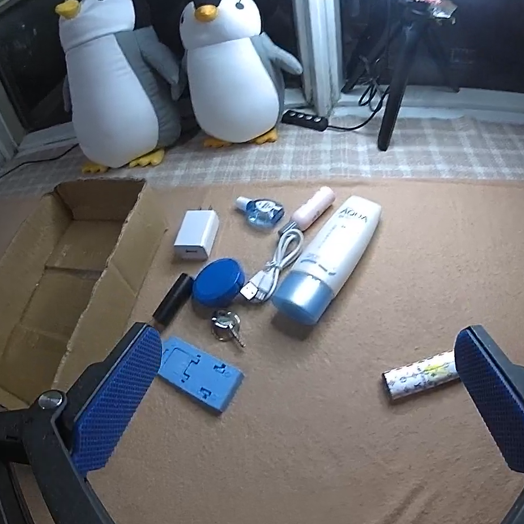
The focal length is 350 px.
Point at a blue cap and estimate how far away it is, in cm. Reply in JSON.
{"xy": [218, 282], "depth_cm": 29.5}
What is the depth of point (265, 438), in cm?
22.0
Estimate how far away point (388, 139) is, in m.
0.433
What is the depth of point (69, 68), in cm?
37.5
